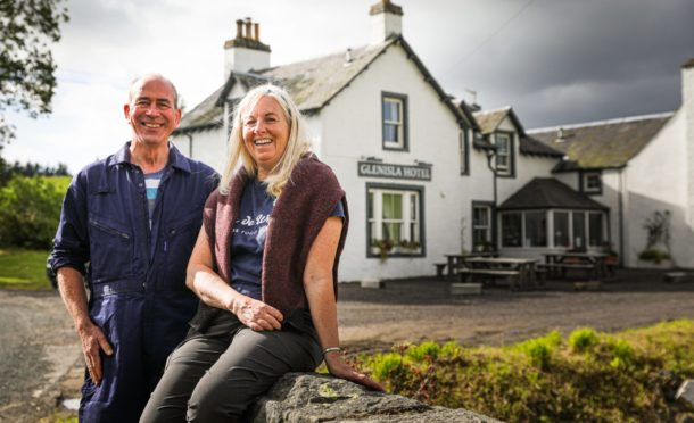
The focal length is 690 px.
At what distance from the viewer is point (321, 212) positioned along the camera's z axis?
9.09 feet

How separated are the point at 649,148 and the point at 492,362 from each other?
2534 centimetres

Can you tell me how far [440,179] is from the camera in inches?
902

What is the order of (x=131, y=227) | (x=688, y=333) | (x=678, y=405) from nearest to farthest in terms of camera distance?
(x=131, y=227) < (x=678, y=405) < (x=688, y=333)

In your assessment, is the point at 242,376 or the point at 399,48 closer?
the point at 242,376

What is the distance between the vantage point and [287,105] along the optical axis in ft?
9.71

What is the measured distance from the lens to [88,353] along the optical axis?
123 inches

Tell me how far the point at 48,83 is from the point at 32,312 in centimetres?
1165

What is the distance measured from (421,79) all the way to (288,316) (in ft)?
67.3

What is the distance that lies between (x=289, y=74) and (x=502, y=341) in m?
16.6

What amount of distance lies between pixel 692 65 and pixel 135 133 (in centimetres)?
2936

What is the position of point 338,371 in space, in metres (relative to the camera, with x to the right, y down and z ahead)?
(-0.03, 0.62, 2.67)

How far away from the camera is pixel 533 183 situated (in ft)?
94.0

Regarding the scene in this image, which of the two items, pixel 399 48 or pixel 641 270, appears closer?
pixel 399 48

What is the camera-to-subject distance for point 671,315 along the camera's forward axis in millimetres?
11875

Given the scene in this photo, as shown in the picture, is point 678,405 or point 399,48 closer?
point 678,405

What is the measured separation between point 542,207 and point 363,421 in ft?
83.8

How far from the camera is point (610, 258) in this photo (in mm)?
25359

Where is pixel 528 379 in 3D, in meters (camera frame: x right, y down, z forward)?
(1.65, 1.53, 6.26)

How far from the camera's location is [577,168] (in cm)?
3002

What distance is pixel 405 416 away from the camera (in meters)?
2.32

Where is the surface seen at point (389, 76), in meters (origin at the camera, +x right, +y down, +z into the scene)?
(1.34, -4.22, 21.56)

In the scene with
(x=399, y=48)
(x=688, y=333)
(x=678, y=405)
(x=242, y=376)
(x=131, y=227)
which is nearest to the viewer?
(x=242, y=376)
